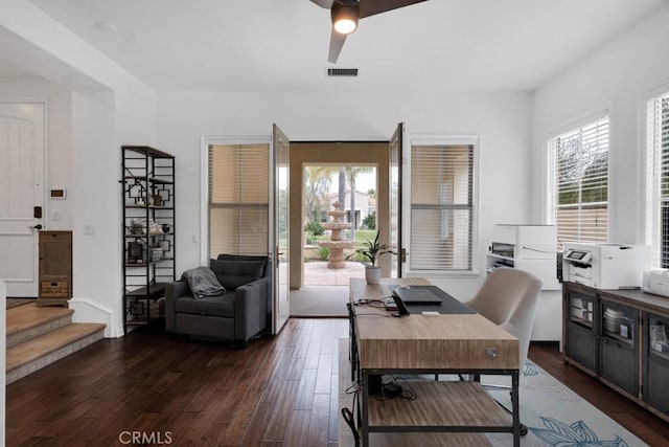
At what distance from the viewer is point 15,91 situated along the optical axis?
4.34 meters

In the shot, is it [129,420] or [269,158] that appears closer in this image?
[129,420]

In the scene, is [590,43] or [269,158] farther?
[269,158]

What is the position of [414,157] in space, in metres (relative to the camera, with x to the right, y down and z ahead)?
(1.00, -0.83, 4.44)

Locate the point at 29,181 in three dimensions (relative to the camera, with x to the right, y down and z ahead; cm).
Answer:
(-372, -51, 433)

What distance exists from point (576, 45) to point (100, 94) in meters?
4.75

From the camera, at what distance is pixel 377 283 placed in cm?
276

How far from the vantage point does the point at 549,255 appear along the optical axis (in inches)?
140

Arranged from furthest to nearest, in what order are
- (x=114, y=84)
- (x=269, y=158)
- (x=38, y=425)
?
(x=269, y=158) → (x=114, y=84) → (x=38, y=425)

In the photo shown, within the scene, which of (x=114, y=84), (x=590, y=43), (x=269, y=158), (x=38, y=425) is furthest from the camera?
(x=269, y=158)

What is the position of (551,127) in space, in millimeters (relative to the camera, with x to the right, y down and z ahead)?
(2427, -1076, 3963)

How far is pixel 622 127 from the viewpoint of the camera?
301cm

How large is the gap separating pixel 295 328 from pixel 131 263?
6.56 ft

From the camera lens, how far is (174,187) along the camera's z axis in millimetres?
4410

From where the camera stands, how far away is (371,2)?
1966 mm

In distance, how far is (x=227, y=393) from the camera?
2.67m

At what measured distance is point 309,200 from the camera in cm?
1373

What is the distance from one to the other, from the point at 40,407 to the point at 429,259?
3892mm

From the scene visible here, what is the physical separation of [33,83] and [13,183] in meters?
1.26

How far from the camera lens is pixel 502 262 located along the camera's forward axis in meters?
3.92

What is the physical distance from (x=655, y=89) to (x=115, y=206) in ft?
16.5

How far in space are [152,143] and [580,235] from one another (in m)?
4.94

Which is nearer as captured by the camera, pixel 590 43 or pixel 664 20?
pixel 664 20
